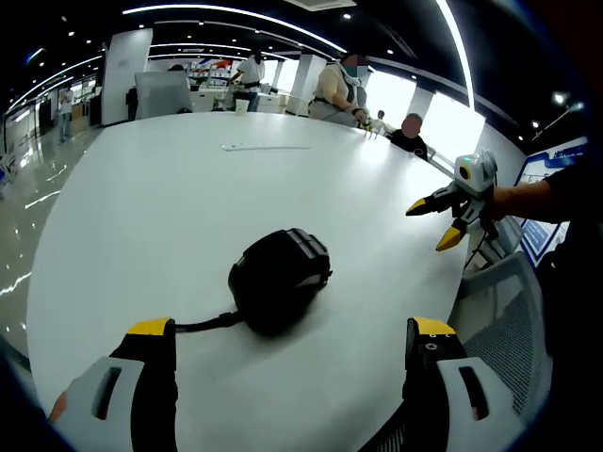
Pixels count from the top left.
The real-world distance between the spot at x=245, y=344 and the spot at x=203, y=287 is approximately 73 mm.
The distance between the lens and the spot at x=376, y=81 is 3954 mm.
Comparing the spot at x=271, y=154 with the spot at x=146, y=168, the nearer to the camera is the spot at x=146, y=168.
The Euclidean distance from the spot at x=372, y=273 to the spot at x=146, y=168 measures 485 mm.
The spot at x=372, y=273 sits 270 mm from the camera.
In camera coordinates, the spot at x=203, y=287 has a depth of 187 mm.
